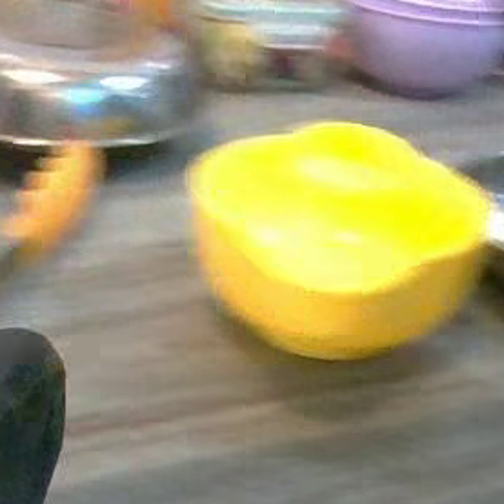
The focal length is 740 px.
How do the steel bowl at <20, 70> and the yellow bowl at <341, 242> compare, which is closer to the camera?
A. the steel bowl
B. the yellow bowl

B

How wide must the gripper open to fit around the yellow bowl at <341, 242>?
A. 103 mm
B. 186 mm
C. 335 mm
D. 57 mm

A

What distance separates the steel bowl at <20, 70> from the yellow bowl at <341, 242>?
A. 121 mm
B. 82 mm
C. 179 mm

C

